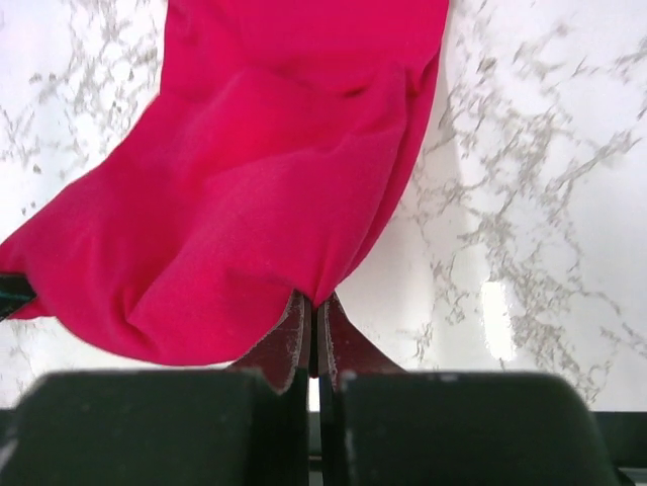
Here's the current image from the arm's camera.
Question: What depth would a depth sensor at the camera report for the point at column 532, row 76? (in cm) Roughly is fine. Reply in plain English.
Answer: I'd estimate 26 cm.

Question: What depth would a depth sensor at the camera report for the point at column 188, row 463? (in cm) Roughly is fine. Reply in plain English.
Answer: I'd estimate 3 cm.

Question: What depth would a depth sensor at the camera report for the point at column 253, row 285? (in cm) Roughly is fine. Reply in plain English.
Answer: I'd estimate 16 cm.

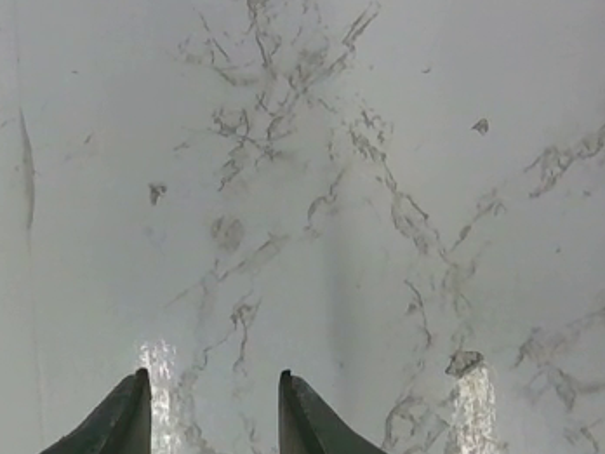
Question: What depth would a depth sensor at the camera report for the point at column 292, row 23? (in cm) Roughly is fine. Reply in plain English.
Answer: I'd estimate 26 cm.

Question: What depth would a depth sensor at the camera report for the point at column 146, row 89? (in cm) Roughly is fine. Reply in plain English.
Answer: I'd estimate 26 cm.

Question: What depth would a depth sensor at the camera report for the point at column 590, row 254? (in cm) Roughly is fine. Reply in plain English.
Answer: I'd estimate 24 cm.

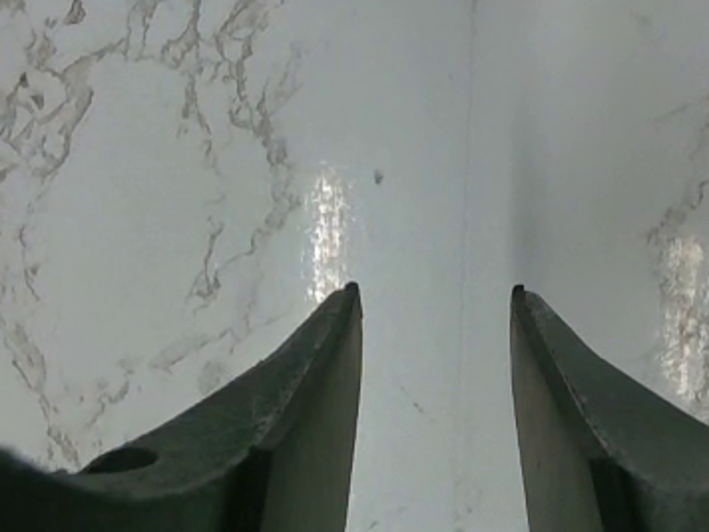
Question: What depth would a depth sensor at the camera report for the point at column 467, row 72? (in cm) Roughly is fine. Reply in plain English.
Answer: I'd estimate 23 cm.

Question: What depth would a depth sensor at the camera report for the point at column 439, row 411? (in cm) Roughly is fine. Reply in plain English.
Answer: I'd estimate 24 cm.

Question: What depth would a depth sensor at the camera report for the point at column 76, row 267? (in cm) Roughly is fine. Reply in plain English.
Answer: I'd estimate 27 cm.

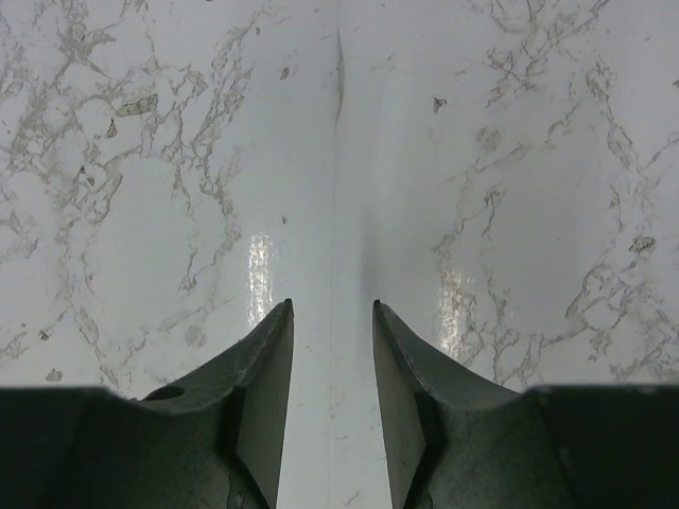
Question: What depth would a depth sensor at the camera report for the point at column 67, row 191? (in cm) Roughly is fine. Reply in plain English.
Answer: I'd estimate 24 cm.

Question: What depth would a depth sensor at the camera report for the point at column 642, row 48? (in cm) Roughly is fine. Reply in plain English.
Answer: I'd estimate 21 cm.

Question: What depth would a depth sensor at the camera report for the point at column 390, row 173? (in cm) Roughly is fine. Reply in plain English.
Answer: I'd estimate 22 cm.

